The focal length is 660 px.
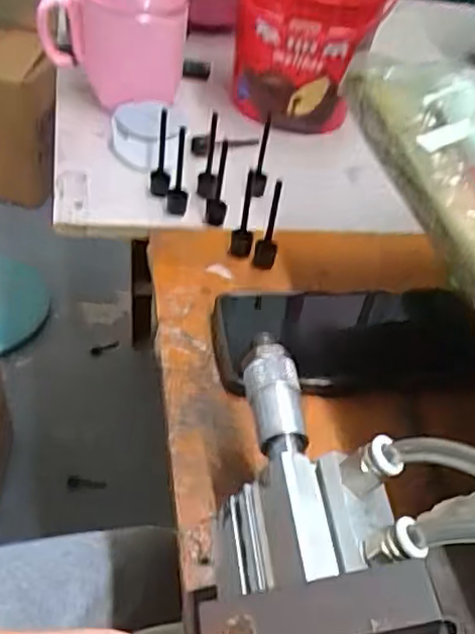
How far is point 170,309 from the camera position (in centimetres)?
41.7

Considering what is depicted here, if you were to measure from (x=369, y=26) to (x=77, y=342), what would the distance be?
0.939m

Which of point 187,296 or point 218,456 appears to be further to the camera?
point 187,296

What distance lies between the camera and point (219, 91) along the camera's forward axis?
2.048 feet

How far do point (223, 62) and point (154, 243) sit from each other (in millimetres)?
364

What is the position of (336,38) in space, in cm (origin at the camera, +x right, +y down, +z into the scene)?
(7.6, -20.9, 53.4)

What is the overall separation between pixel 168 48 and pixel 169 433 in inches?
13.08

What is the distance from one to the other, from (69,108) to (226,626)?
494 millimetres

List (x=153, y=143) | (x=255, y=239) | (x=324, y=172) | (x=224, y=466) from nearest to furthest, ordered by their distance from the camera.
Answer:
1. (x=224, y=466)
2. (x=255, y=239)
3. (x=153, y=143)
4. (x=324, y=172)

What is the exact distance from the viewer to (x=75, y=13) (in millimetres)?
563

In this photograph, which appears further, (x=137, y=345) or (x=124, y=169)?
(x=137, y=345)

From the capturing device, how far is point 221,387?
0.376 m

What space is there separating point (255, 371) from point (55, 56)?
39.7 cm

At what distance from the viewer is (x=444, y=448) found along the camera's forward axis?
8.12 inches

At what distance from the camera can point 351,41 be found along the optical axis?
542mm

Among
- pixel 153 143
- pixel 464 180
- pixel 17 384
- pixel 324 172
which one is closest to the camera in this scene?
pixel 464 180

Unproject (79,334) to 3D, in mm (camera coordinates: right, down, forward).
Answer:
(-318, 39, 1342)

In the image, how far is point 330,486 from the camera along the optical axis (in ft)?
0.736

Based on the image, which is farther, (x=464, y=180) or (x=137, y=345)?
(x=137, y=345)

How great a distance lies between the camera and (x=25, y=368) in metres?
1.294

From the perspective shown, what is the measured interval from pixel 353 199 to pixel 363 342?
122mm

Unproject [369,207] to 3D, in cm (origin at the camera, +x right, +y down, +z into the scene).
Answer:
(11.2, -9.0, 56.8)

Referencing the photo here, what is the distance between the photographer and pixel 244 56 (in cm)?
58.2
